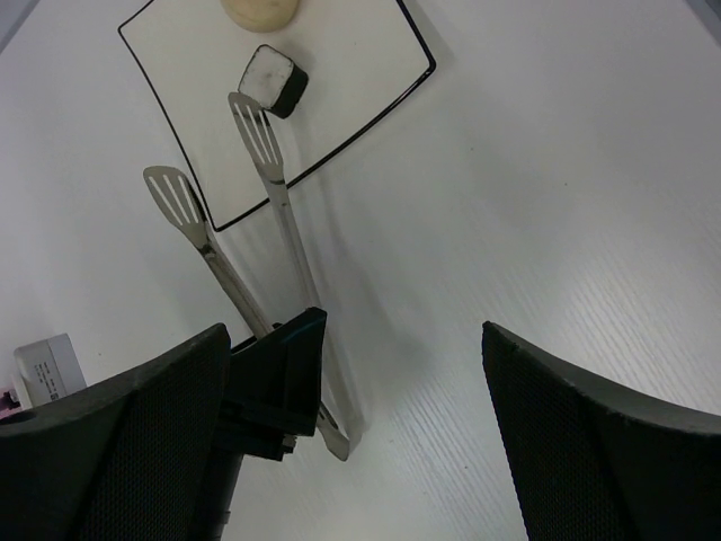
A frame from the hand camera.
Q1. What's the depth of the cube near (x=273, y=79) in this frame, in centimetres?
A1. Somewhere near 32.6 centimetres.

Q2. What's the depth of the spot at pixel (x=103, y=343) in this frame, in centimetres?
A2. Somewhere near 45.2 centimetres.

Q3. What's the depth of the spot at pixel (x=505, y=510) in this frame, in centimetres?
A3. Somewhere near 30.8 centimetres.

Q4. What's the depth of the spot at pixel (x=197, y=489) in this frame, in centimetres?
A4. Somewhere near 11.8 centimetres.

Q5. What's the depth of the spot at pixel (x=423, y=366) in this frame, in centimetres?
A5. Somewhere near 32.5 centimetres.

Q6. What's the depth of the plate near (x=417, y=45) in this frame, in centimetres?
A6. Somewhere near 30.6 centimetres.

